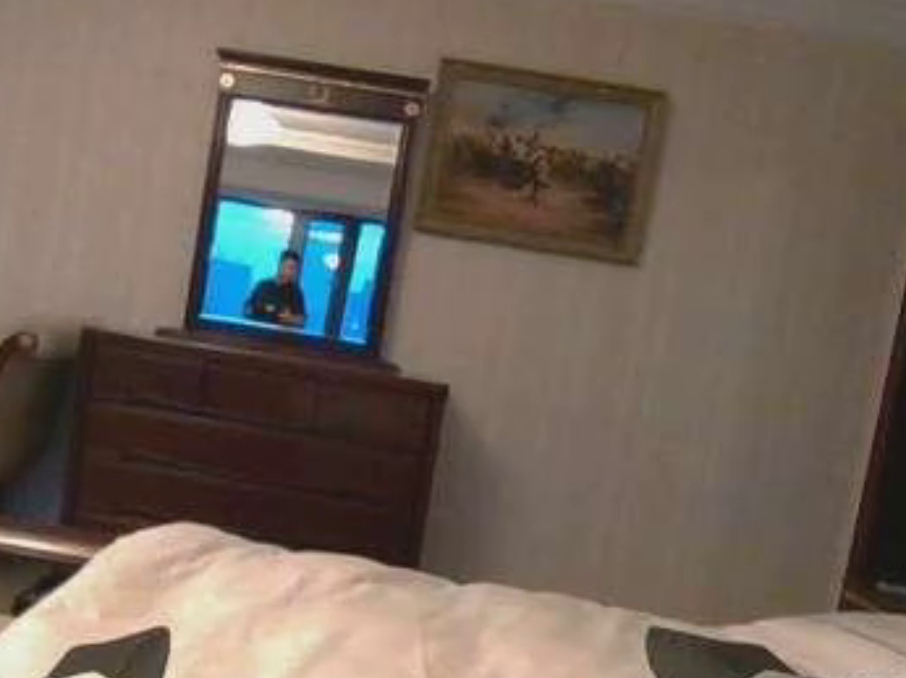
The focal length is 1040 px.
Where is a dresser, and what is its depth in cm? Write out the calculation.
Pixel: (255, 443)
Edge pixels: (75, 425), (431, 467)
Size in pixels = √((431 - 75)² + (467 - 425)²) = 358 px
Physical size ≈ 109.9 cm
Distance from the camera = focal length × physical size / size in pixels = 1040 × 109.9 / 358 = 319.3 cm
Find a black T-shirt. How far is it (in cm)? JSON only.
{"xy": [273, 299], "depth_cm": 358.7}
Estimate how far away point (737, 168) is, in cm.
356.8
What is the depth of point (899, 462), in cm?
347.2
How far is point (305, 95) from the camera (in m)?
3.530
